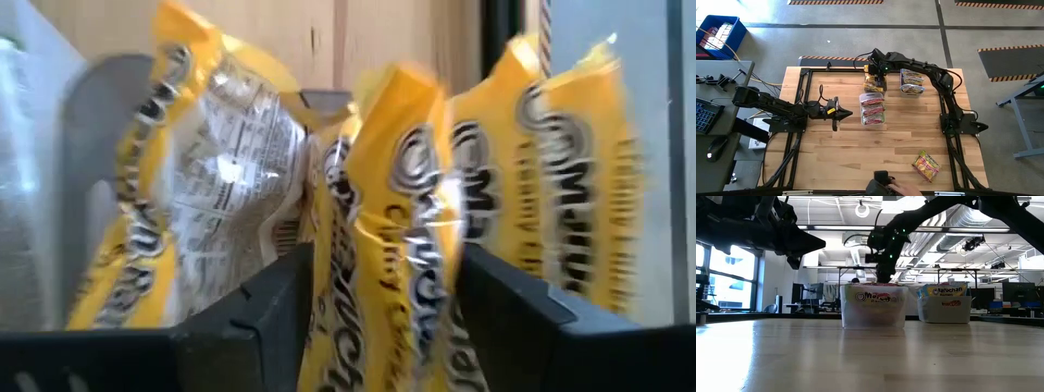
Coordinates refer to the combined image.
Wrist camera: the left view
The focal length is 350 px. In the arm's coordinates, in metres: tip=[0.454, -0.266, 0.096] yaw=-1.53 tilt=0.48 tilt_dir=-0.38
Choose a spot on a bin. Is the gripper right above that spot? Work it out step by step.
Bin: pixel (104, 163)
Going straight down, the gripper lands at: (390, 257)
Offset right in the image ≈ -0.123 m
Offset up in the image ≈ 0.040 m
Image right, in the arm's axes = (cos(yaw), sin(yaw)) = (cos(-1.53), sin(-1.53)) = (0.041, -0.999)
Image up, in the arm's axes = (-sin(yaw), cos(yaw)) = (0.999, 0.041)
Move = offset right * image right + offset up * image up = -0.123 * (0.041, -0.999) + 0.040 * (0.999, 0.041) = (0.035, 0.125) m
Target = tip + move = (0.454, -0.266) + (0.035, 0.125) = (0.489, -0.141) m
Length of the move = sqrt(0.035^2 + 0.125^2) = 0.130 m
Lined up (within 0.02 m)? 0.130 >= 0.02, so no
